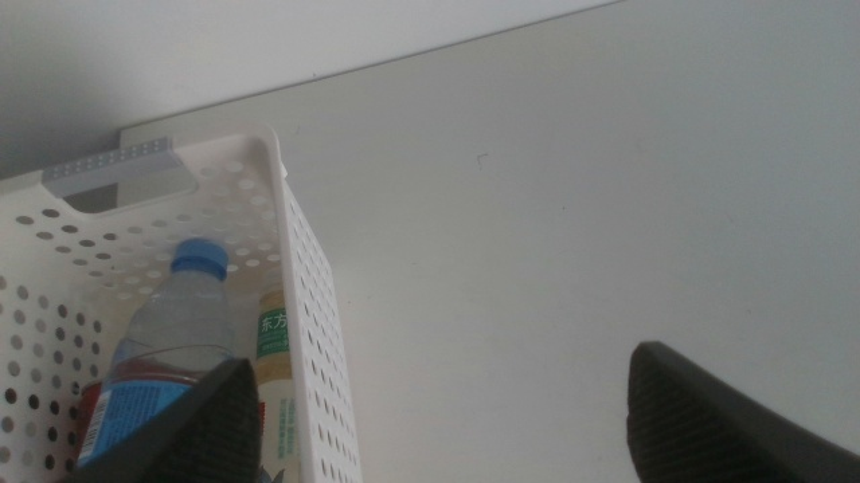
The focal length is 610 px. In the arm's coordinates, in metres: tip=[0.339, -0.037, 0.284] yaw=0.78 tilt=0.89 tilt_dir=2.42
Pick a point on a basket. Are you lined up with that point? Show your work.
Basket: pixel (303, 290)
Spot straight below the gripper: below the picture
Error right in the picture ≈ -0.076 m
Error up in the picture ≈ 0.091 m
Picture right, in the arm's axes = (cos(yaw), sin(yaw)) = (cos(0.78), sin(0.78)) = (0.711, 0.703)
Picture up, in the arm's axes = (-sin(yaw), cos(yaw)) = (-0.703, 0.711)
Move = error right × picture right + error up × picture up = -0.076 × (0.711, 0.703) + 0.091 × (-0.703, 0.711) = (-0.118, 0.011) m
New position = tip + move = (0.339, -0.037) + (-0.118, 0.011) = (0.221, -0.026) m
Length of the move = √((-0.118)² + 0.011²) = 0.119 m
Lined up (within 0.02 m)? 0.119 ≥ 0.02, so no
